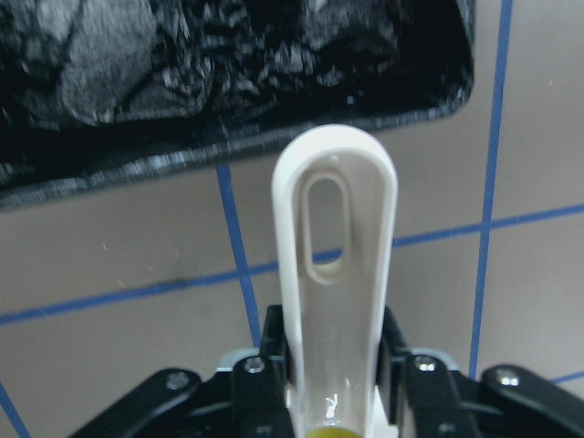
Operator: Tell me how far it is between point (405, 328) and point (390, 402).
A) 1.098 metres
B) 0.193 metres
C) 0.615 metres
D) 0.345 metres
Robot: D) 0.345 metres
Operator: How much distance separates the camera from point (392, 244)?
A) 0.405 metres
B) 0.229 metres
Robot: A) 0.405 metres
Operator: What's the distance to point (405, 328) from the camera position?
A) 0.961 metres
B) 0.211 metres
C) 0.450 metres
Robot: C) 0.450 metres
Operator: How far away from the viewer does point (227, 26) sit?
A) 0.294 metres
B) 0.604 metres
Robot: A) 0.294 metres
